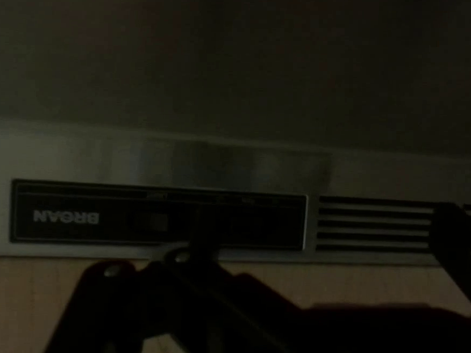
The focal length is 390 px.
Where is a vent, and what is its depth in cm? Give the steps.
Position in the image: (363, 224)
Edge pixels: (374, 252), (377, 199)
Span in pixels = √((377 - 374)² + (252 - 199)²) = 53 px
True span ≈ 2.9 cm
Depth = focal length · true span / span in pixels = 390 · 2.9 / 53 = 21.3 cm
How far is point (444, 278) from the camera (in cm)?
23.2
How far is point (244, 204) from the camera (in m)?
0.203
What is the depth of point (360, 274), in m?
0.221
